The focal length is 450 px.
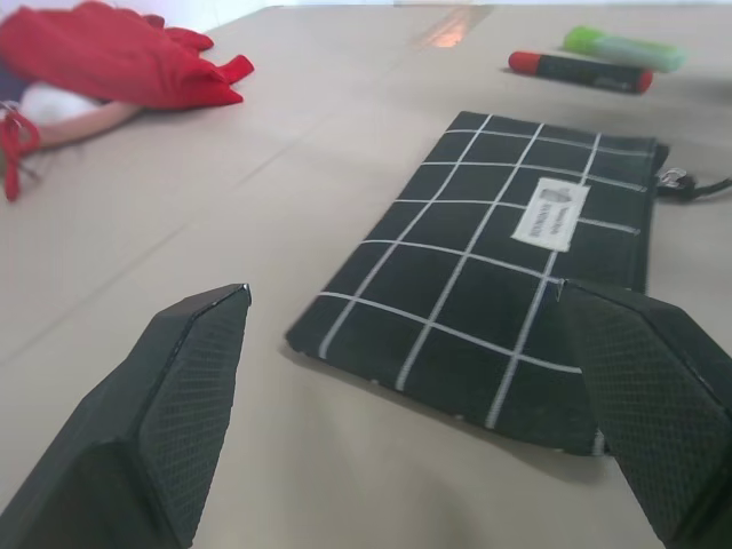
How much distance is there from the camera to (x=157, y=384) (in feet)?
0.200

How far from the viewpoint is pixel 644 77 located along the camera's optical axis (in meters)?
0.362

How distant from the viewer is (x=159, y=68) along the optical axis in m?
0.394

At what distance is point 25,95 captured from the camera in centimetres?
38.8

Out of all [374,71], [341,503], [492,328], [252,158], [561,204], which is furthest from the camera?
[374,71]

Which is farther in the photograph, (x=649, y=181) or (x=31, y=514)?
(x=649, y=181)

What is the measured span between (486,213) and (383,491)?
0.140 metres

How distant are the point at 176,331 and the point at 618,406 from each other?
0.077 m

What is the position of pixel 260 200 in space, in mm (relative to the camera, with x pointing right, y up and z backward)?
(-71, 52, -305)

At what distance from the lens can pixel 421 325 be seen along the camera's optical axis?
179mm

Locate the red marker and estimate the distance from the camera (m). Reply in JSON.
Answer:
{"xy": [581, 71], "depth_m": 0.387}

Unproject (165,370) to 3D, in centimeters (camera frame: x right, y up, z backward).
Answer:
(-2.8, -1.3, -6.3)

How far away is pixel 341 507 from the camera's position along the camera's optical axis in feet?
0.467

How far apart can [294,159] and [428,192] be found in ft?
0.458

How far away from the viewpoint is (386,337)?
17.7 centimetres

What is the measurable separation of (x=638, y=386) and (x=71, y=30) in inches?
20.23

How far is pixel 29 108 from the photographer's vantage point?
38.2 cm

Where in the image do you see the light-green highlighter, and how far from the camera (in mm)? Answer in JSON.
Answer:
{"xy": [625, 47], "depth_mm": 376}
